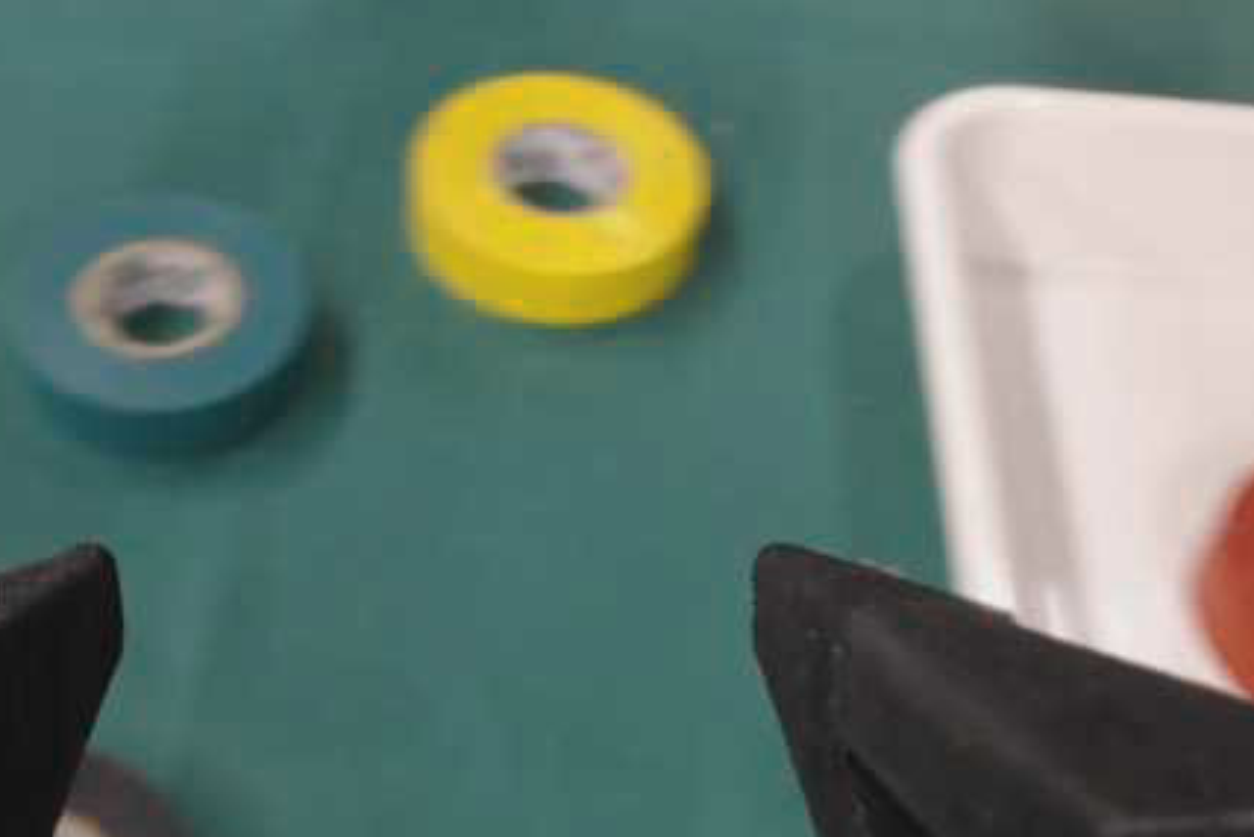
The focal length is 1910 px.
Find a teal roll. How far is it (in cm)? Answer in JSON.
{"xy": [165, 309], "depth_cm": 46.0}
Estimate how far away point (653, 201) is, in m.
0.472
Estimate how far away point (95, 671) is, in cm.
15.3
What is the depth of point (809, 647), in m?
0.136
